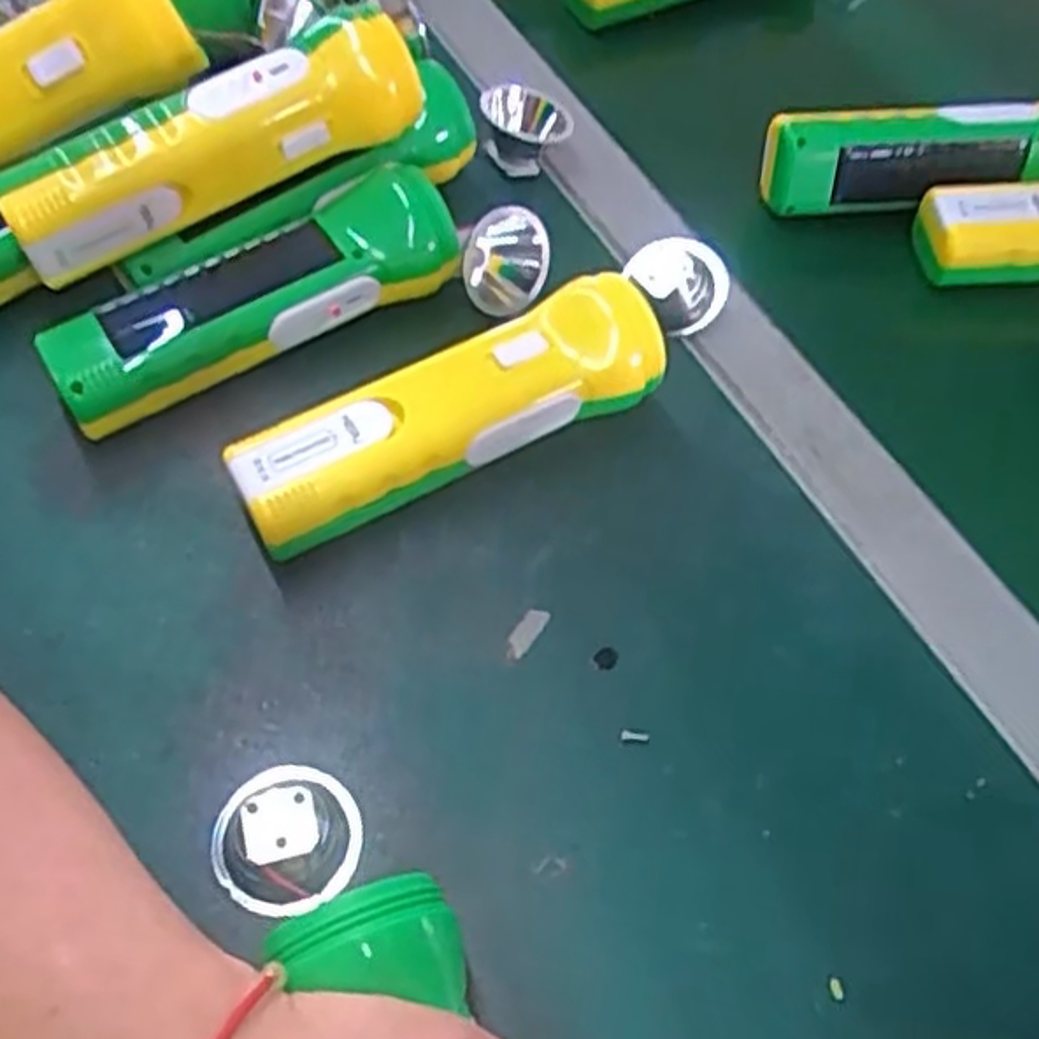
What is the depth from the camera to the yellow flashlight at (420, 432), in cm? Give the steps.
Edge pixels: (248, 517), (657, 318)
Actual size parallel to the image plane ≈ 16.8 cm
Size in pixels = √((657 - 248)² + (517 - 318)²) = 455 px
Focal length ≈ 1060 px
Distance from the camera = focal length × actual size / size in pixels = 1060 × 16.8 / 455 = 39.1 cm
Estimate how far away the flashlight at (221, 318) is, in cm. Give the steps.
Edge pixels: (61, 398), (448, 208)
Actual size parallel to the image plane ≈ 17.2 cm
Size in pixels = √((448 - 61)² + (398 - 208)²) = 431 px
Distance from the camera = focal length × actual size / size in pixels = 1060 × 17.2 / 431 = 42.3 cm
